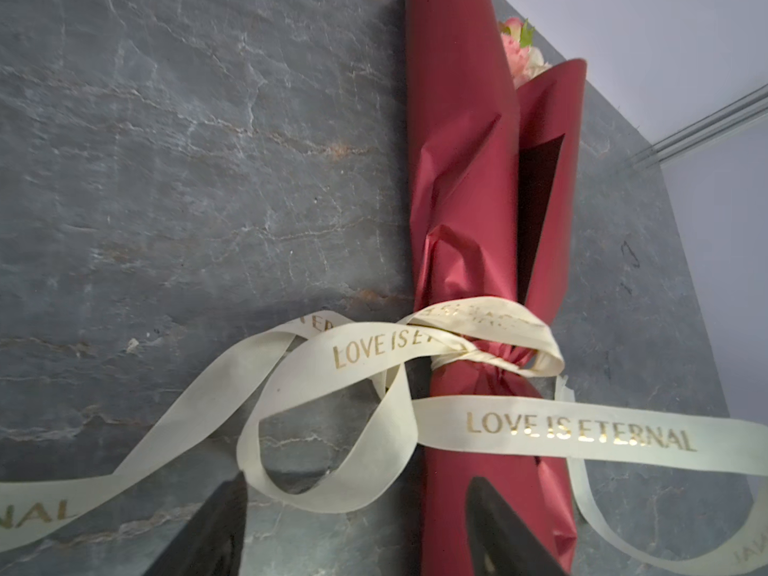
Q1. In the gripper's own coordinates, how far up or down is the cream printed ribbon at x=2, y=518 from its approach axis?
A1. 3.2 cm down

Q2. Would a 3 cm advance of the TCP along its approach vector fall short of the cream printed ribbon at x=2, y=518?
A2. nope

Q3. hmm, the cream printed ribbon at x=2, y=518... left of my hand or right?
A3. left

